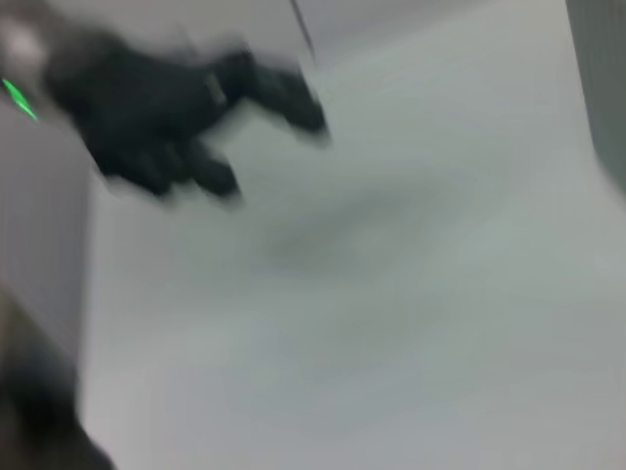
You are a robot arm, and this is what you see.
<question>Depth to the spot at pixel x=39, y=166, please. Report lengths in centimetres.</question>
<answer>85.1 cm</answer>
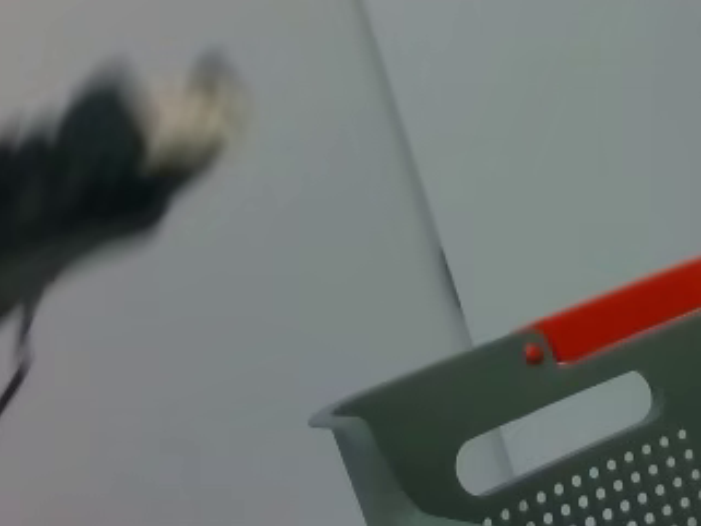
<question>Depth to the spot at pixel x=309, y=487, please. Report lengths in centimetres.</question>
<answer>90.6 cm</answer>
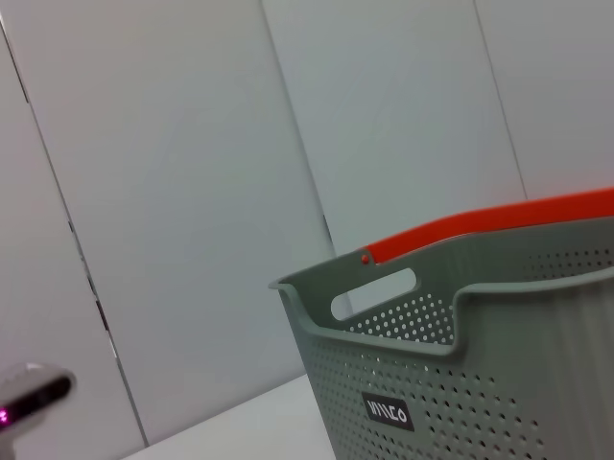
<question>Depth to the spot at pixel x=231, y=43, please. Report lengths in centimetres.</question>
<answer>91.5 cm</answer>
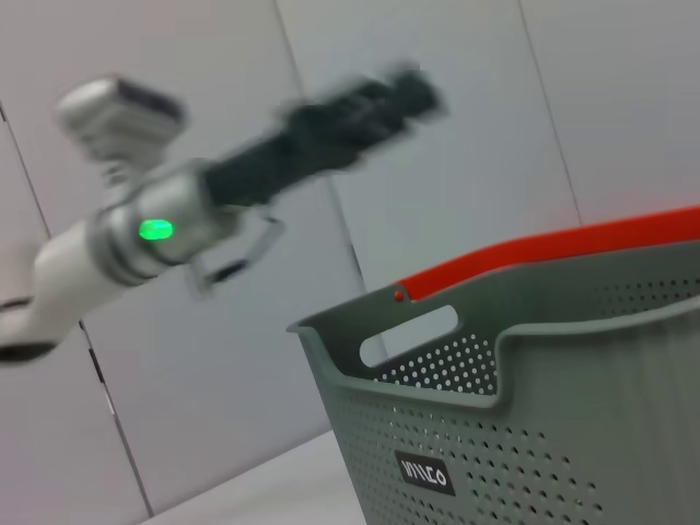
<question>Depth to the spot at pixel x=615, y=194, please. Report lengths in centimetres.</question>
<answer>56.3 cm</answer>
